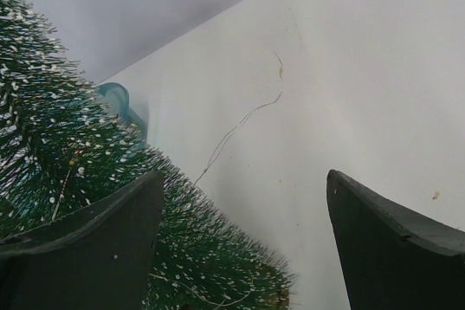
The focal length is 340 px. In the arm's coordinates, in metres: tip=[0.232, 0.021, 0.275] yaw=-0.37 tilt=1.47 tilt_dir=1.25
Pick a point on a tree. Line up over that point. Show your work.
Tree: pixel (47, 151)
Going straight down, the gripper lands at: (369, 279)
Offset right in the picture: about -0.064 m
Offset up in the picture: about 0.005 m
Picture right, in the arm's axes = (cos(yaw), sin(yaw)) = (cos(-0.37), sin(-0.37)) = (0.932, -0.362)
Picture up, in the arm's axes = (-sin(yaw), cos(yaw)) = (0.362, 0.932)
Move = offset right * picture right + offset up * picture up = -0.064 * (0.932, -0.362) + 0.005 * (0.362, 0.932) = (-0.058, 0.028) m
Goal = tip + move = (0.232, 0.021) + (-0.058, 0.028) = (0.174, 0.049) m
Length of the move = sqrt((-0.058)^2 + 0.028^2) = 0.064 m
Already lined up (within 0.02 m)? 0.064 >= 0.02, so no
